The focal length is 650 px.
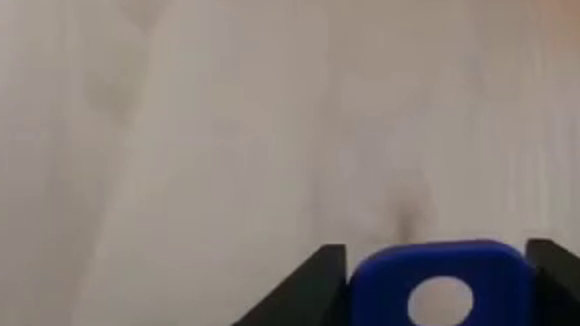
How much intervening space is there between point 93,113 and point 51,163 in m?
0.015

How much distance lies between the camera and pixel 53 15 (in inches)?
6.75

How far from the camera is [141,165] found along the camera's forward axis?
0.160m

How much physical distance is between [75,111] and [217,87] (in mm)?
35

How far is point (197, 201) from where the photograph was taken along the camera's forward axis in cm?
15.6

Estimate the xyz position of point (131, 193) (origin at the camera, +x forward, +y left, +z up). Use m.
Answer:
(0.158, 0.037, -0.007)

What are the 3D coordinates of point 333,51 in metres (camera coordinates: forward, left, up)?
(0.164, -0.011, 0.028)

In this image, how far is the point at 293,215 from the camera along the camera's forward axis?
154mm

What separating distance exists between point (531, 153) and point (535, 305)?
73mm

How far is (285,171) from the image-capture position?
0.157 metres

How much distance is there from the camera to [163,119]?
0.162 metres

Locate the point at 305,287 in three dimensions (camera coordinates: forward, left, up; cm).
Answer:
(8.6, -0.2, -1.6)

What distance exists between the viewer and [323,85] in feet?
0.529

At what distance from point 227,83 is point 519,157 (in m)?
0.074

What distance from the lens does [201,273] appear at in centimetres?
15.2

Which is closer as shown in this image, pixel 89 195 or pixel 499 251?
pixel 499 251

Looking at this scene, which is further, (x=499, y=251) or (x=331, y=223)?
(x=331, y=223)

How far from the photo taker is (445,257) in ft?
0.317

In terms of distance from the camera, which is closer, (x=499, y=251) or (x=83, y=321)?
(x=499, y=251)

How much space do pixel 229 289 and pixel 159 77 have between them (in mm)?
55

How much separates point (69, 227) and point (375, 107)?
0.077 m
